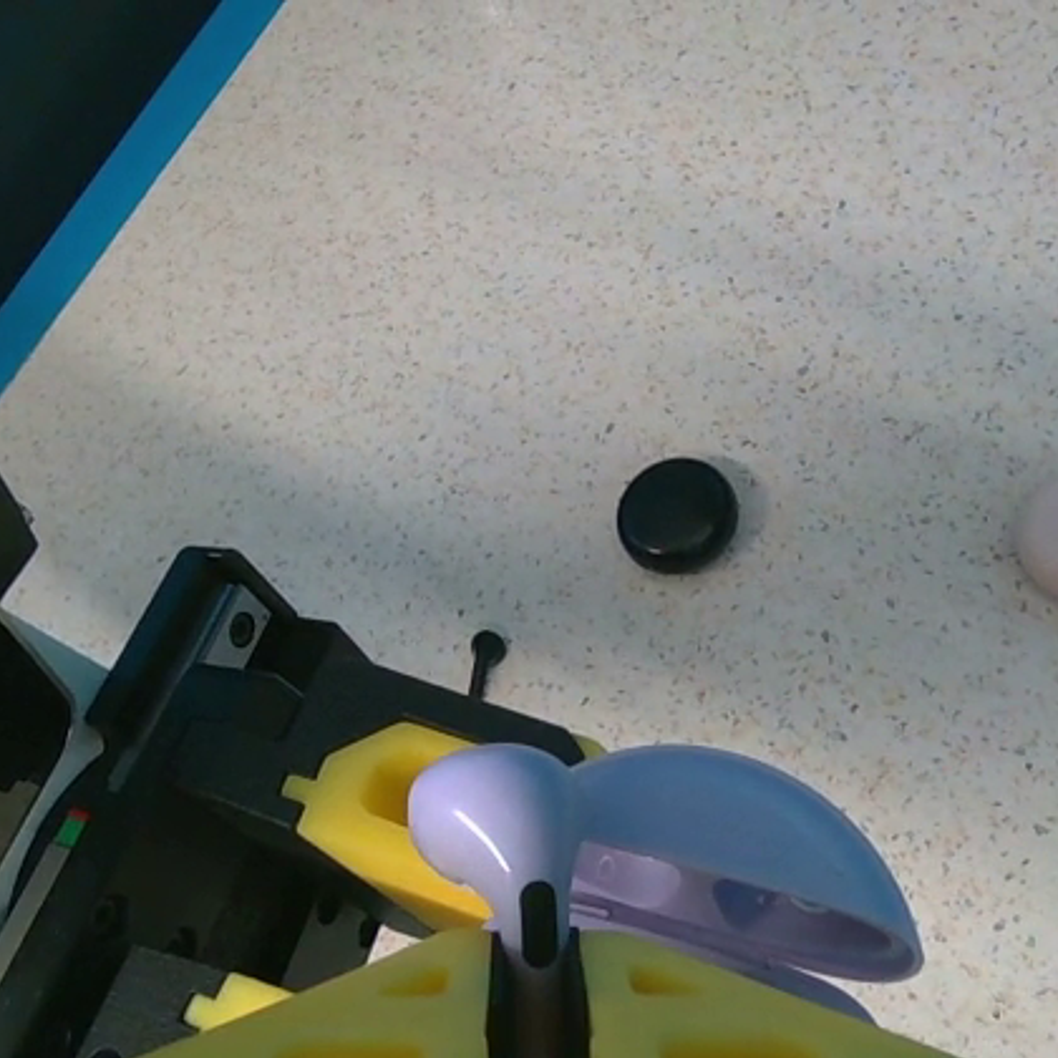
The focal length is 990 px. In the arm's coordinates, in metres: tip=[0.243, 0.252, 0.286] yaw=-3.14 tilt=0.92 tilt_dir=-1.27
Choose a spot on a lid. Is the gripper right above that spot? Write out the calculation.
Lid: at (711, 855)
Going straight down, the gripper lands at: (537, 980)
Offset right in the image ≈ 0.016 m
Offset up in the image ≈ 0.012 m
Image right, in the arm's axes = (cos(yaw), sin(yaw)) = (cos(-3.14), sin(-3.14)) = (-1.000, -0.002)
Image up, in the arm's axes = (-sin(yaw), cos(yaw)) = (0.002, -1.000)
Move = offset right × image right + offset up × image up = 0.016 × (-1.000, -0.002) + 0.012 × (0.002, -1.000) = (-0.016, -0.012) m
Target = tip + move = (0.243, 0.252) + (-0.016, -0.012) = (0.227, 0.240) m
Length of the move = √((-0.016)² + (-0.012)²) = 0.02000 m
Lined up (within 0.02 m)? 0.02000 ≥ 0.02, so no
